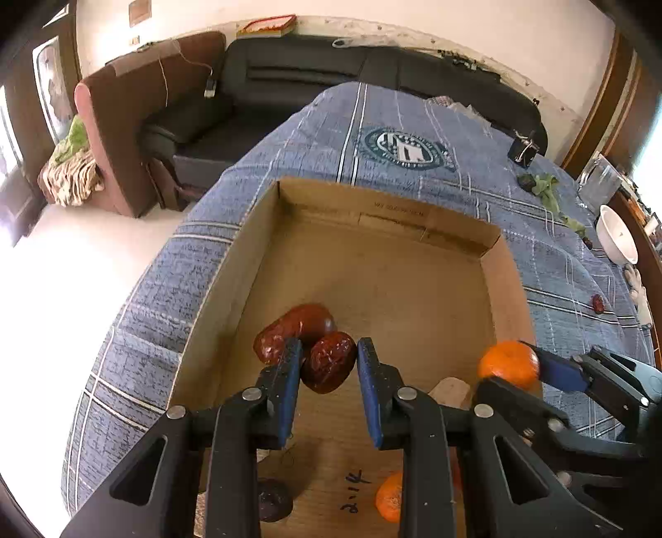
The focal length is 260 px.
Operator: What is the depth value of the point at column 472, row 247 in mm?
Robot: about 204 mm
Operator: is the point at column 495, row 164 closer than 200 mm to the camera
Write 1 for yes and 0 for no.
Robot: 0
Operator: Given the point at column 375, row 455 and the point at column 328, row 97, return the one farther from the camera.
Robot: the point at column 328, row 97
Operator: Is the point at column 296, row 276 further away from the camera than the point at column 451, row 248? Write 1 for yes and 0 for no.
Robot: 0
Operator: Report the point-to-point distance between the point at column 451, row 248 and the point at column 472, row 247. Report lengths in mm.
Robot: about 21 mm
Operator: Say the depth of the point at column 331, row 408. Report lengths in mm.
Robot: about 128 mm
